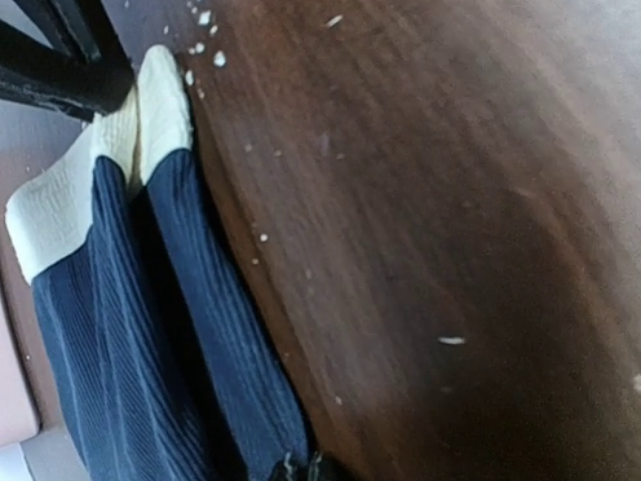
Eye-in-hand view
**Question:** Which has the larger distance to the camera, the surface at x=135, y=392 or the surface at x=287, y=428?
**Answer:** The surface at x=135, y=392

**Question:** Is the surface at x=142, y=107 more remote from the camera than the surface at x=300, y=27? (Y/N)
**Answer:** Y

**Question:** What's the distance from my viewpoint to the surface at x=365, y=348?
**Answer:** 85 mm

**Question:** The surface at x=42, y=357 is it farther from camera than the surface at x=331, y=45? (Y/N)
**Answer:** Y

